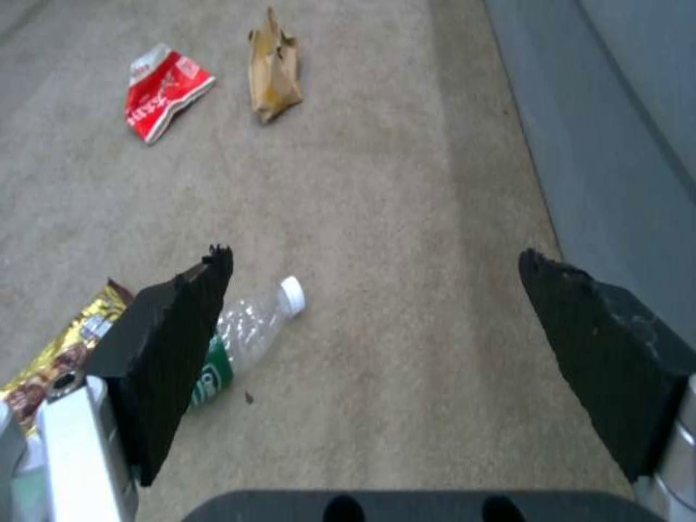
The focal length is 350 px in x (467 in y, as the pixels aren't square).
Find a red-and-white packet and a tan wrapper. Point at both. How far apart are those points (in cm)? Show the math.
Red-and-white packet: at (167, 80), depth ≈ 63.4 cm
Tan wrapper: at (274, 85), depth ≈ 57.7 cm
Difference in the image plane ≈ 20.6 cm
Depth difference = 63.4 − 57.7 = 5.7 cm
Distance = √(difference in the image plane² + depth difference²) = √(20.6² + 5.7²) = 21.4 cm
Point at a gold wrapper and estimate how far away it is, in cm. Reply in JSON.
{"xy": [69, 350], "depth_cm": 38.7}
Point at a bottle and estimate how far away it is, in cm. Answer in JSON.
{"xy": [250, 325], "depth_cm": 35.5}
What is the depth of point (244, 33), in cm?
76.2
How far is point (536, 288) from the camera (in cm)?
11.4
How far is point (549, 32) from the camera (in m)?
0.428
